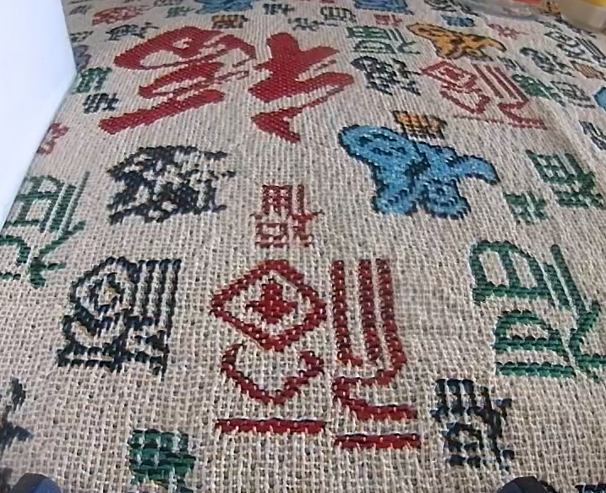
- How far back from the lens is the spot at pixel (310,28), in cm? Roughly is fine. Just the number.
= 30
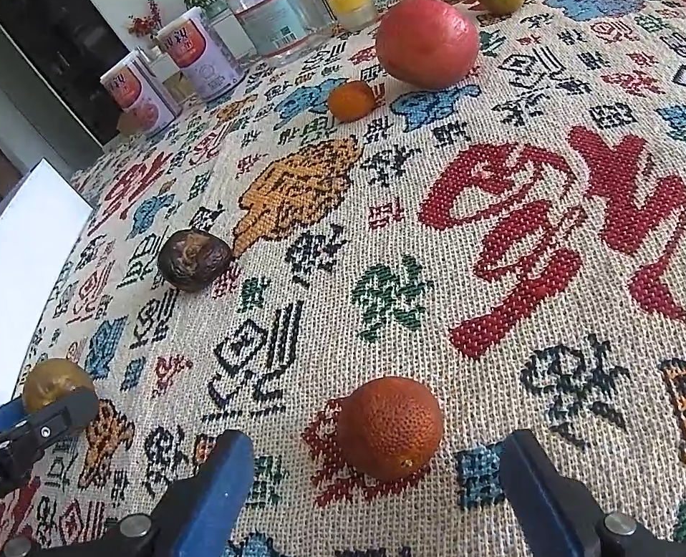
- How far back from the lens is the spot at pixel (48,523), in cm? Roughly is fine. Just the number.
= 19
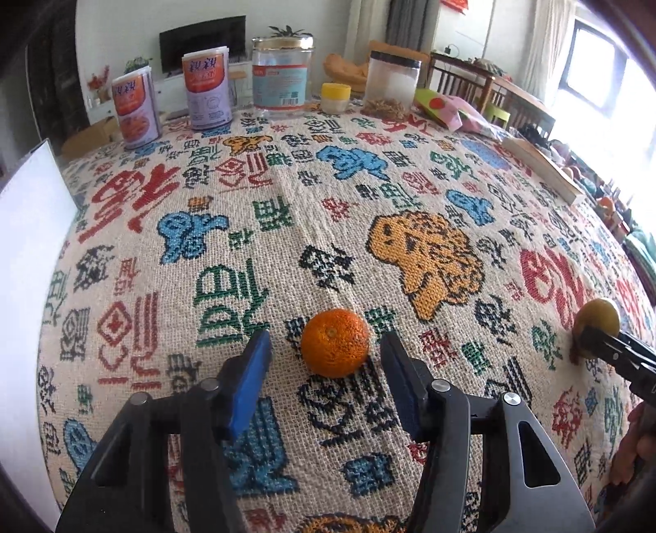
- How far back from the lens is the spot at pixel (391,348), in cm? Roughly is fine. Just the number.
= 10
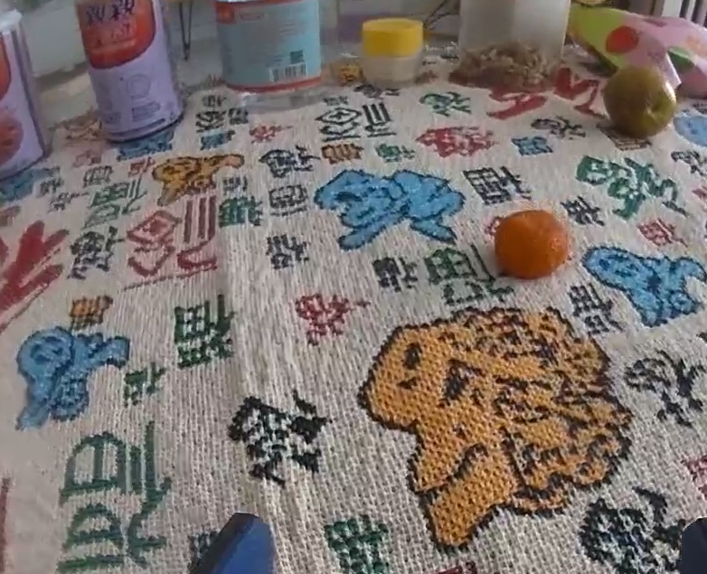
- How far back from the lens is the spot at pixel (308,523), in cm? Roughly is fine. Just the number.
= 15
